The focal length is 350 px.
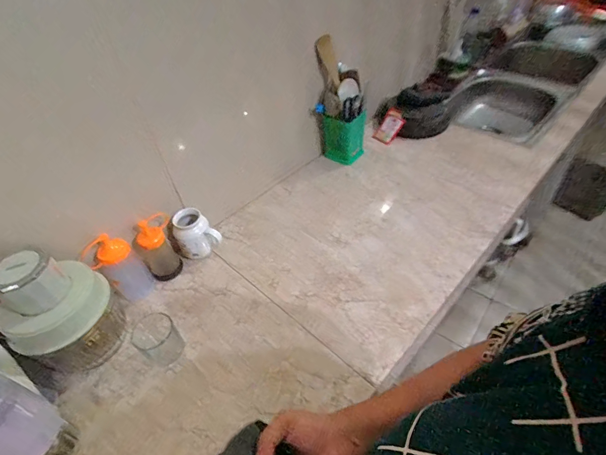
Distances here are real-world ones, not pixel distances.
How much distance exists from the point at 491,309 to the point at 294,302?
1168mm

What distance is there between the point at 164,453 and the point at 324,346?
32.0cm

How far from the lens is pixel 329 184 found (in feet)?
3.38

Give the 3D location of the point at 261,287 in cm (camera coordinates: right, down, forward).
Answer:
(-9.3, 13.4, 79.1)

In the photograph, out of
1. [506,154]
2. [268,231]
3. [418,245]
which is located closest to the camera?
[418,245]

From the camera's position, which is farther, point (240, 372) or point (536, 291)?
point (536, 291)

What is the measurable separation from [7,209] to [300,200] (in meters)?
0.63

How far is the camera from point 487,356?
338 millimetres

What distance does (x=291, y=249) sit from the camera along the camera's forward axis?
860 mm

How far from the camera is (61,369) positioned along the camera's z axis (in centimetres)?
65.4

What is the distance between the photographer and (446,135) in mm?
1073

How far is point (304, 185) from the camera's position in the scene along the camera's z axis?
1017mm

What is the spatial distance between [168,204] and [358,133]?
591mm

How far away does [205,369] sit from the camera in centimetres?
66.5

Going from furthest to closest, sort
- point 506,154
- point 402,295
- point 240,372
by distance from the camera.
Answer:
point 506,154
point 402,295
point 240,372

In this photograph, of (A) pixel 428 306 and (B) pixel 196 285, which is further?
(B) pixel 196 285

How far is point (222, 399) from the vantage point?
2.052 ft

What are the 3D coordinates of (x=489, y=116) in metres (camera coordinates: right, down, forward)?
(0.815, -0.485, 1.538)

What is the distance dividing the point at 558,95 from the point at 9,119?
2316 millimetres

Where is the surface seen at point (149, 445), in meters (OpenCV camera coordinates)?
(-0.256, 0.362, 0.585)

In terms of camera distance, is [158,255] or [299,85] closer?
[158,255]

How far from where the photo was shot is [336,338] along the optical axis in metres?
0.69

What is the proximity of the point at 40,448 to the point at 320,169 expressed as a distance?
87.6cm
